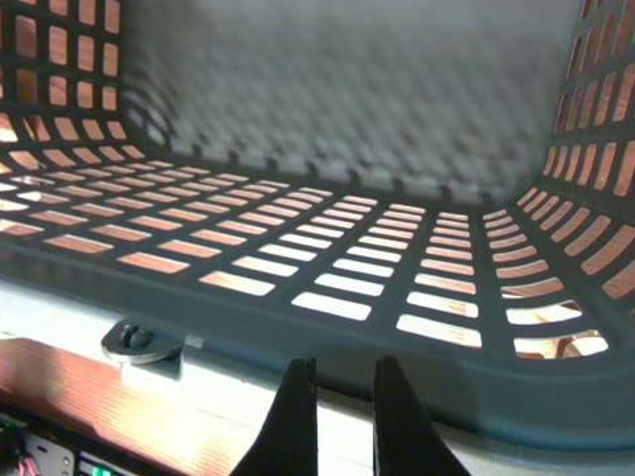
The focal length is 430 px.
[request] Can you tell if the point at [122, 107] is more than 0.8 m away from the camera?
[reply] nope
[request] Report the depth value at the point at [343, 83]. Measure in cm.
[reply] 33.3 cm
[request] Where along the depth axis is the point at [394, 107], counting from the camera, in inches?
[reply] 12.7 in
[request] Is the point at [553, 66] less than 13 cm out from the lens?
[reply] nope
